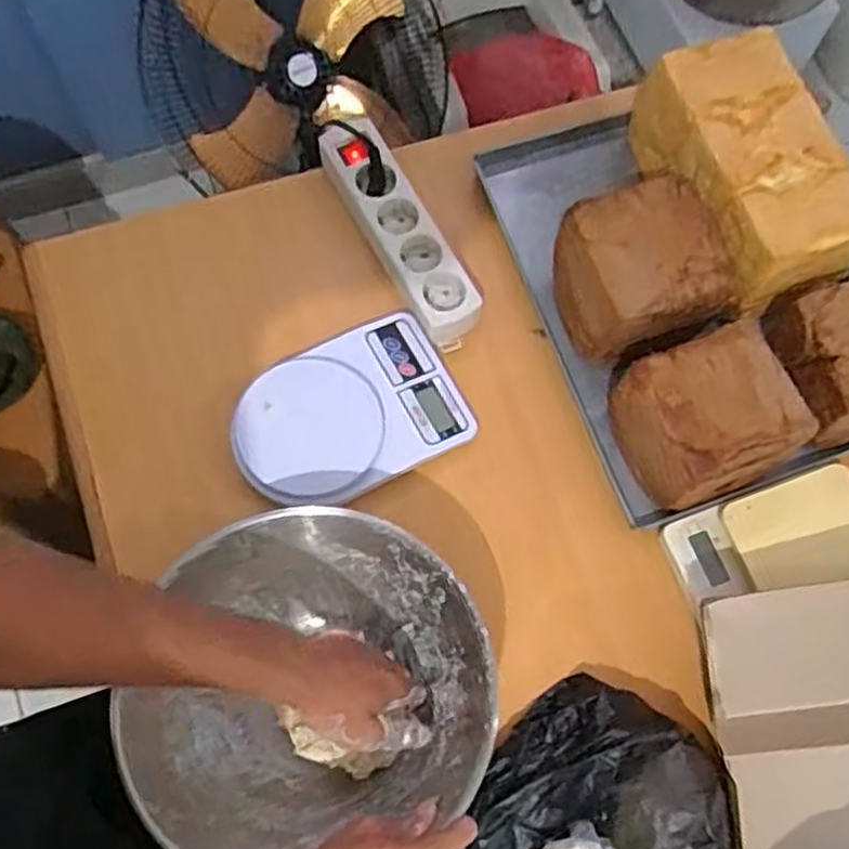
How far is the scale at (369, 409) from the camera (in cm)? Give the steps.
Opposite edges: (239, 470), (446, 367)
Actual size ≈ 20.3 cm
Size in the image = √((446 − 239)² + (470 − 367)²) = 231 px
Focal length ≈ 770 px
Depth = focal length × actual size / size in the image = 770 × 20.3 / 231 = 67.7 cm
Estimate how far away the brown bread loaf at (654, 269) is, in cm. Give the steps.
Opposite edges: (555, 301), (717, 227)
Actual size ≈ 15.0 cm
Size in the image = √((717 − 555)² + (301 − 227)²) = 178 px
Depth = focal length × actual size / size in the image = 770 × 15.0 / 178 = 64.9 cm
